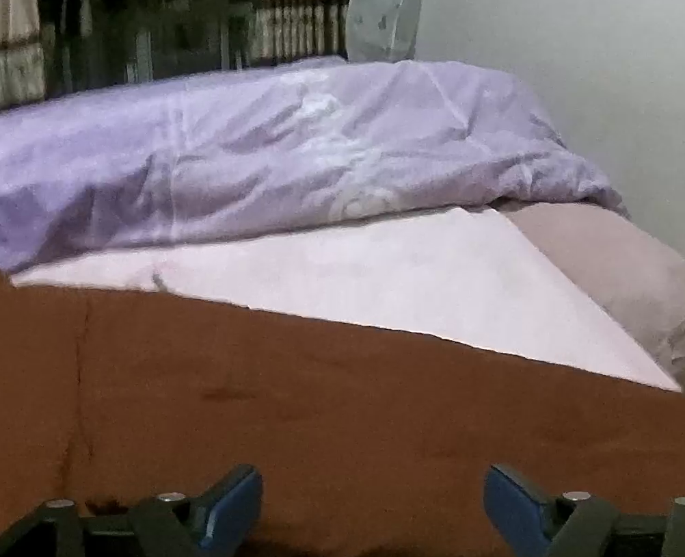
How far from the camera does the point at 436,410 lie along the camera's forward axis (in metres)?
0.257

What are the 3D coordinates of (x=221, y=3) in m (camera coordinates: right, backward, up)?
(-0.801, -2.936, 1.817)

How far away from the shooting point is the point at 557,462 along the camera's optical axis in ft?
0.727

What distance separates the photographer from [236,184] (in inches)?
19.60

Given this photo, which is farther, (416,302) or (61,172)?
(61,172)

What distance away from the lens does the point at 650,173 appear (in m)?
1.032

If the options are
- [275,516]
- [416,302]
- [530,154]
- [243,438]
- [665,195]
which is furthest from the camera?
[665,195]

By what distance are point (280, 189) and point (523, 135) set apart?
417 millimetres

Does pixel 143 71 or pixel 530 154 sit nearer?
pixel 530 154

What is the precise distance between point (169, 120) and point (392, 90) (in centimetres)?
32.1

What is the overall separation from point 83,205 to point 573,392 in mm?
468

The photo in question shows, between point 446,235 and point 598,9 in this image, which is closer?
point 446,235

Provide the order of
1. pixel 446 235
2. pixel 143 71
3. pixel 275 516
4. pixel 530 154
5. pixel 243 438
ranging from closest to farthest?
pixel 275 516 < pixel 243 438 < pixel 446 235 < pixel 530 154 < pixel 143 71

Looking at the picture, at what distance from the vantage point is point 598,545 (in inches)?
2.60

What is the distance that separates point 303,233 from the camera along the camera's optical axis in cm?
49.1

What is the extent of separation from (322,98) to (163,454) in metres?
0.584

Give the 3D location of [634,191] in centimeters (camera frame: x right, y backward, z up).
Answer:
(70.3, -109.4, 23.5)

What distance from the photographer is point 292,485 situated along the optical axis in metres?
0.197

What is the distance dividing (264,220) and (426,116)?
1.071 feet

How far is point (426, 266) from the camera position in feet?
1.423

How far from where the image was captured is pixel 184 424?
0.745 ft

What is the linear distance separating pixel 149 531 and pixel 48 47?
8.537ft

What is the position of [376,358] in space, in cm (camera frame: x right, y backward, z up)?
(2.0, -29.8, -4.7)
